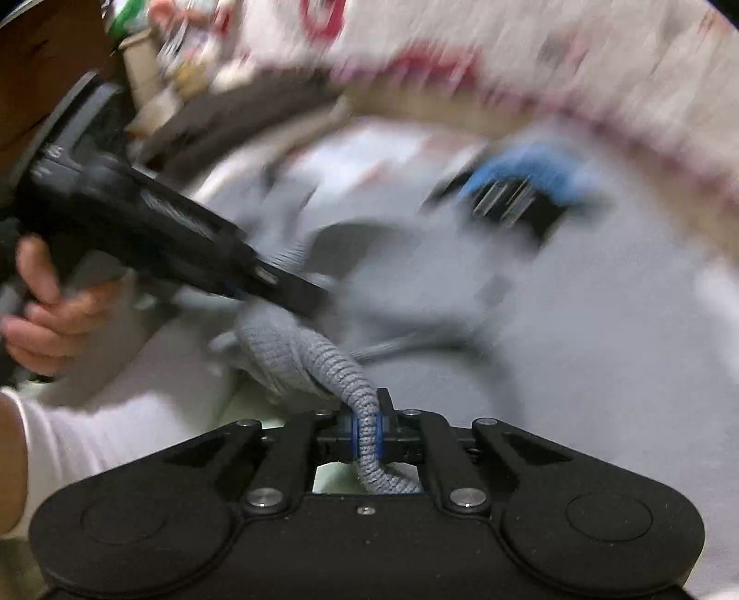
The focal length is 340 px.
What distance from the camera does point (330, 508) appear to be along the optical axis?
0.178ft

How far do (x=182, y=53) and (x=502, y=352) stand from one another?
0.987 metres

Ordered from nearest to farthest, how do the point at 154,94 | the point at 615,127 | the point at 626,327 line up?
the point at 626,327 → the point at 615,127 → the point at 154,94

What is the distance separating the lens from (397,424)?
101 mm

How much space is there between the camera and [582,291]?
0.234m

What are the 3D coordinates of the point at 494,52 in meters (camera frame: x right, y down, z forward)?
(0.209, -0.430, 0.397)

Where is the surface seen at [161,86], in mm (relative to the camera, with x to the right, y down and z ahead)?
(-597, -684, 696)

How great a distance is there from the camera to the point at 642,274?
0.772 feet

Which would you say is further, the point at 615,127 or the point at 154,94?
the point at 154,94

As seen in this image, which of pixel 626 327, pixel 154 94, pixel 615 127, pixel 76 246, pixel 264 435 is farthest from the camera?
pixel 154 94

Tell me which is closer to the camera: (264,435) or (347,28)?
(264,435)

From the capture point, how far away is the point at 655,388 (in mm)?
171

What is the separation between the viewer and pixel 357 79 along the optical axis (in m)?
0.599

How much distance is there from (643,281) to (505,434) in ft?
0.885

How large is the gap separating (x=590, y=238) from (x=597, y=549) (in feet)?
1.002

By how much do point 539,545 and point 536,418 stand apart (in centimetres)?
16.4

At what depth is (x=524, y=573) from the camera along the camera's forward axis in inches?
1.47

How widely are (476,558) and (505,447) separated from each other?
0.036 m

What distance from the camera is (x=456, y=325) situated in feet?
0.785

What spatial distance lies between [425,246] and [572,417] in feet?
0.590

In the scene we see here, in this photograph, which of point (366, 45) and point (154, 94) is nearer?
point (366, 45)

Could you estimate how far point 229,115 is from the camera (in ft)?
1.332

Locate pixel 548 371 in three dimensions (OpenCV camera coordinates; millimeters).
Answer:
(122, 35, 201)
